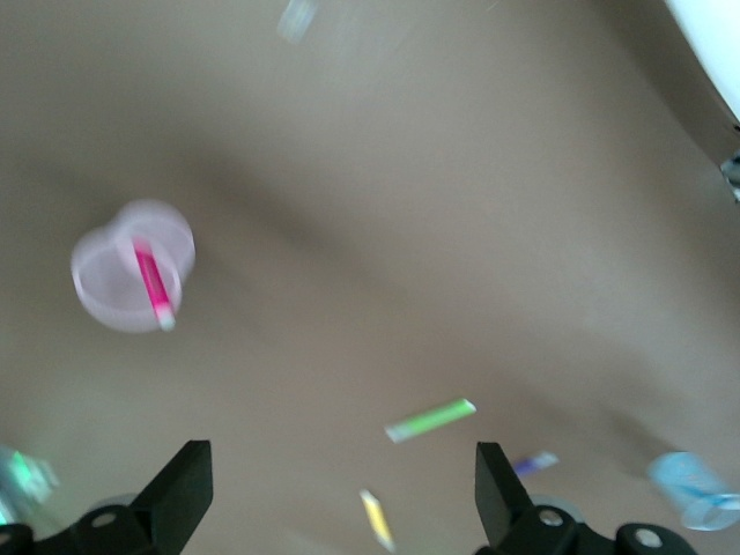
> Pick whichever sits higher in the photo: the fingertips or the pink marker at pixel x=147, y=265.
The pink marker at pixel x=147, y=265 is higher in the photo.
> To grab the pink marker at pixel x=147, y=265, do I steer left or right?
Going by the photo, left.
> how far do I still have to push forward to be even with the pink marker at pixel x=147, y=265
Still 27.6 centimeters.
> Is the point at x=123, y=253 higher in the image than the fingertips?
Yes.
